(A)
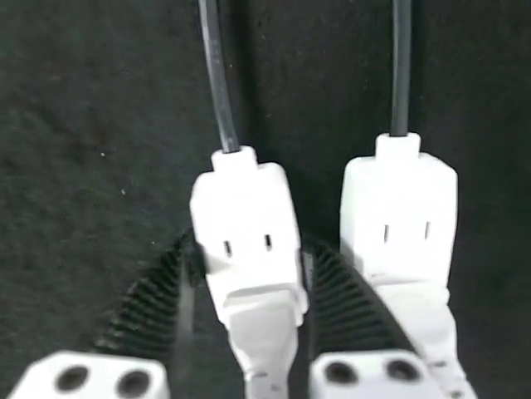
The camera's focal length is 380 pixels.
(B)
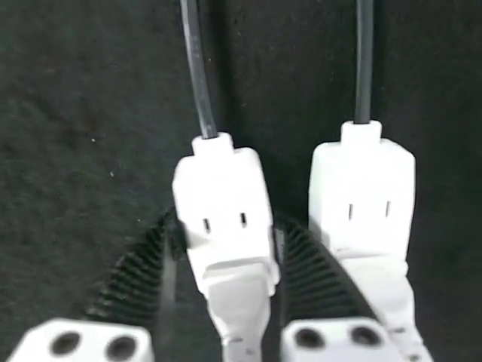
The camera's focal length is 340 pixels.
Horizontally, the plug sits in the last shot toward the right.
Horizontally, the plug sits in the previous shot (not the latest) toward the right.
